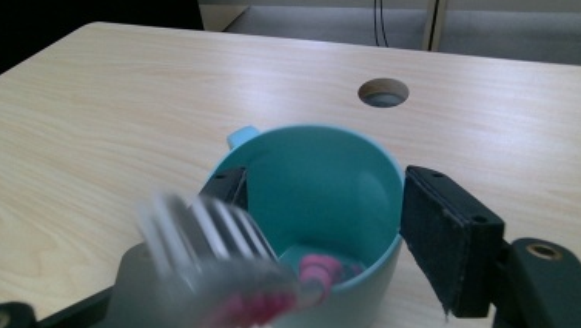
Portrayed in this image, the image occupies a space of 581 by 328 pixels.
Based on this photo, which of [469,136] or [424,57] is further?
[424,57]

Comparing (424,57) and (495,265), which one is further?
(424,57)

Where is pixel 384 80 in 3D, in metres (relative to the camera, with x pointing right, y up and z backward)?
(0.099, 0.088, -0.352)

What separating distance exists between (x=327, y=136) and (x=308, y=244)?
3.47 inches

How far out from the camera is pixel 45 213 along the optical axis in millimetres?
296

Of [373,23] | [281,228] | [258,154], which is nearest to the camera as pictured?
[258,154]

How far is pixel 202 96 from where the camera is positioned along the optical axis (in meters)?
0.384

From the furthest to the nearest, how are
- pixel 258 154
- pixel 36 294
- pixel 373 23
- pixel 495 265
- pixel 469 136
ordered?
pixel 373 23 → pixel 469 136 → pixel 36 294 → pixel 258 154 → pixel 495 265

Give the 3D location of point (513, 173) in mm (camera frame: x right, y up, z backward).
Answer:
(168, -7, -247)

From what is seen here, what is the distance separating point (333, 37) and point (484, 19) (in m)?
0.733

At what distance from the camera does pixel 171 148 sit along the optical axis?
32.9 cm

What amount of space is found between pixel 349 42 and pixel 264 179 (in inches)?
64.98

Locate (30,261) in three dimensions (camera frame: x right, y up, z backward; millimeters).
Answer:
(-204, -76, -263)

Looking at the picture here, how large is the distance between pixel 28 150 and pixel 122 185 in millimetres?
150

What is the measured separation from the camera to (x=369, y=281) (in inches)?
3.74

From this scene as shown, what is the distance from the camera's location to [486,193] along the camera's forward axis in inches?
9.42

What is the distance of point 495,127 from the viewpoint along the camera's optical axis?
0.281 metres

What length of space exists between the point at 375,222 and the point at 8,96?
0.527 m

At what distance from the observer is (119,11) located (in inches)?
46.41

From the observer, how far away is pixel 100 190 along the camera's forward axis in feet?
1.000

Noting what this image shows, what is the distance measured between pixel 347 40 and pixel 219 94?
57.64 inches

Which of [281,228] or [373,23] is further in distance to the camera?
[373,23]

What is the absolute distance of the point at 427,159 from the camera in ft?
0.883
